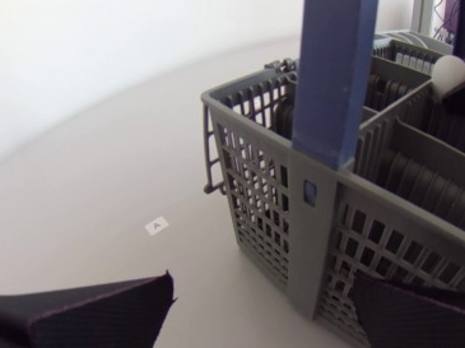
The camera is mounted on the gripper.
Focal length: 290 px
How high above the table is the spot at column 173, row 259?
0.0 cm
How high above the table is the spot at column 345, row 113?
13.8 cm
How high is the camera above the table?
17.0 cm
